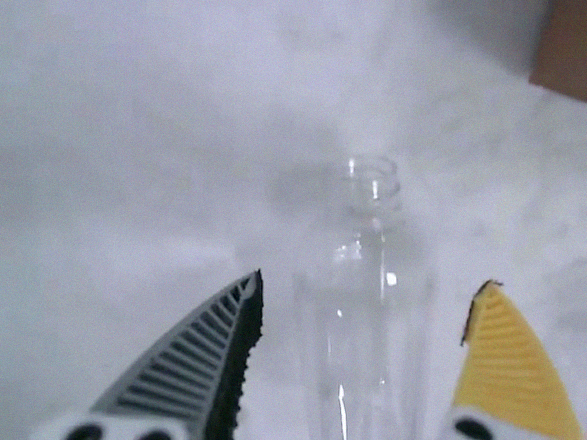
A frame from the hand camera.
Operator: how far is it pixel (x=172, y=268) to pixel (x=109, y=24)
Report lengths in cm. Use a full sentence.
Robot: distance from pixel (x=172, y=268) to pixel (x=109, y=24) is roughly 7.9 centimeters
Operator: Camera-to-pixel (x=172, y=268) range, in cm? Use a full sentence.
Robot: By my estimate, pixel (x=172, y=268) is 14.8 centimeters from the camera.
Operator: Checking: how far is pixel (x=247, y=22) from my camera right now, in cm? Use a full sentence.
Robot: Pixel (x=247, y=22) is at a depth of 11.3 centimeters.
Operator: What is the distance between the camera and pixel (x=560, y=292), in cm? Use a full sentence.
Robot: From where the picture was taken, pixel (x=560, y=292) is about 16.3 centimeters away.
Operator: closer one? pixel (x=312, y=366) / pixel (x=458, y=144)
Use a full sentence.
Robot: Depth-wise, of pixel (x=312, y=366) and pixel (x=458, y=144), the nearer is pixel (x=458, y=144).
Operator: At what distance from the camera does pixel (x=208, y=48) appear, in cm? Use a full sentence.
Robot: Pixel (x=208, y=48) sits 11.5 centimeters from the camera.
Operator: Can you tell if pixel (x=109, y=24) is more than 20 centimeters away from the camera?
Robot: no
